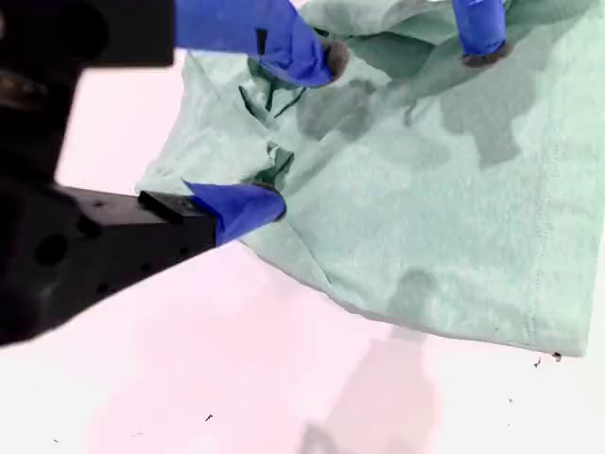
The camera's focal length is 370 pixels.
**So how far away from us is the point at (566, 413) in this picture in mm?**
118 millimetres

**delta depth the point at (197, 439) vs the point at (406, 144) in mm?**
42 millimetres

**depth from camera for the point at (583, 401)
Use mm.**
116 millimetres

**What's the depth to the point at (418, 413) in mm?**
144 millimetres

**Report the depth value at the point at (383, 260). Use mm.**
163 millimetres

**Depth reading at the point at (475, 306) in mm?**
138 millimetres

